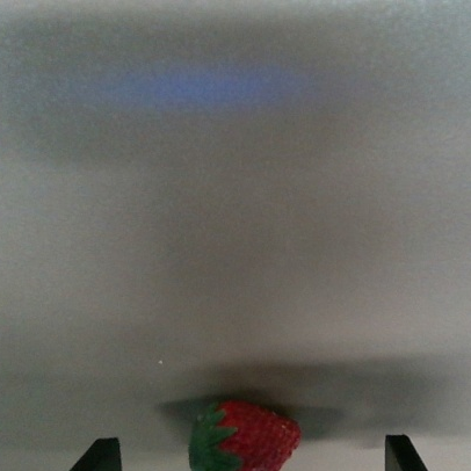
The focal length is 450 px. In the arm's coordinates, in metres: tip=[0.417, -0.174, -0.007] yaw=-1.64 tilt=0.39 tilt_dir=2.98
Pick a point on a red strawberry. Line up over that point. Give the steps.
Red strawberry: at (243, 441)
Spot straight below the gripper: (254, 443)
Gap right in the picture ≈ 0.000 m
Gap up in the picture ≈ 0.020 m
Picture right, in the arm's axes = (cos(yaw), sin(yaw)) = (cos(-1.64), sin(-1.64)) = (-0.069, -0.998)
Picture up, in the arm's axes = (-sin(yaw), cos(yaw)) = (0.998, -0.069)
Move = gap right * picture right + gap up * picture up = 0.000 * (-0.069, -0.998) + 0.020 * (0.998, -0.069) = (0.020, -0.001) m
New position = tip + move = (0.417, -0.174) + (0.020, -0.001) = (0.437, -0.175) m
Length of the move = sqrt(0.020^2 + (-0.001)^2) = 0.02002 m
Lined up already (within 0.02 m)? 0.02002 >= 0.02, so no
